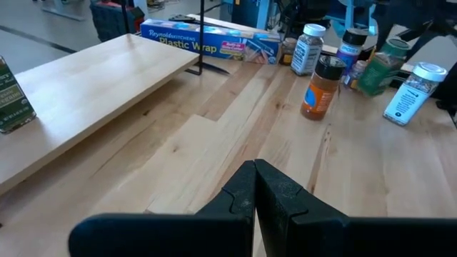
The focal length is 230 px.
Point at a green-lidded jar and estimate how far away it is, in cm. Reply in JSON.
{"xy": [386, 63], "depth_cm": 41.8}
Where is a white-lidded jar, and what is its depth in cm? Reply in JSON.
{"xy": [429, 74], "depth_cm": 37.0}
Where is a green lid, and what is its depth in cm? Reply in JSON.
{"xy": [395, 47], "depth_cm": 39.7}
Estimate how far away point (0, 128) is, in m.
0.265
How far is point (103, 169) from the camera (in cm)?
30.0
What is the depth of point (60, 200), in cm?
26.2
